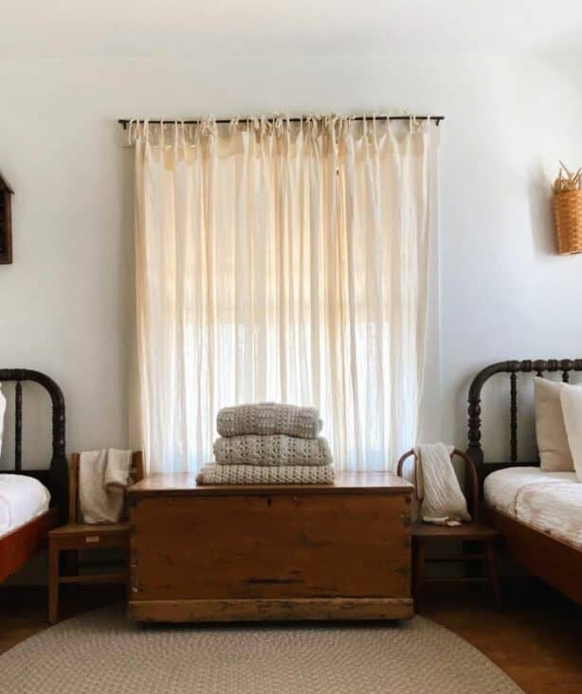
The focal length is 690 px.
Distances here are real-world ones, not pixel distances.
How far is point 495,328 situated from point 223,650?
6.01ft

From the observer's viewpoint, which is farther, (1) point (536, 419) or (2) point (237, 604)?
(1) point (536, 419)

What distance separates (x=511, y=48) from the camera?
10.5 ft

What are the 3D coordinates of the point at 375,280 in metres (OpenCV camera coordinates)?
(0.38, -0.30, 3.08)

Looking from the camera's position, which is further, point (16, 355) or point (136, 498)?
point (16, 355)

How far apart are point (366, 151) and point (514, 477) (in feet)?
5.12

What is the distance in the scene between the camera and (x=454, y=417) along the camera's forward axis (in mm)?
3197

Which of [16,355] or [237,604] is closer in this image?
[237,604]

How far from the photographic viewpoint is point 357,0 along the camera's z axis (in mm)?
2724

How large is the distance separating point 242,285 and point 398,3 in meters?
1.33

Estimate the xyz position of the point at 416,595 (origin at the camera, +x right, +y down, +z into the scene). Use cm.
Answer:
(49, 96, 273)

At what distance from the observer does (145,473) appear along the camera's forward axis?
9.92 ft

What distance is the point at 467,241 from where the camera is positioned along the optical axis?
321 cm

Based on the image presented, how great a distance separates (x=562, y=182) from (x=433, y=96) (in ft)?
2.33

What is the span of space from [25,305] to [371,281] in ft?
5.20

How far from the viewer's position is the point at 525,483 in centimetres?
275

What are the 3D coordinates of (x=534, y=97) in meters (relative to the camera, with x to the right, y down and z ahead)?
(1.14, -1.18, 3.25)

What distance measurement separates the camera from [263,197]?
3095mm

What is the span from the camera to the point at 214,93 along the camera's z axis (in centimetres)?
316

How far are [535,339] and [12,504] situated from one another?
7.70 feet

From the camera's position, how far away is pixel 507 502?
278 centimetres
